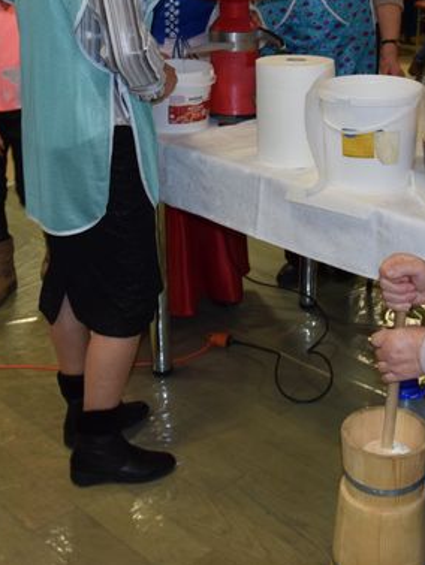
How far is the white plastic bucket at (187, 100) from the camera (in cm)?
219.5
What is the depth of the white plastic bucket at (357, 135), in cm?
177.1
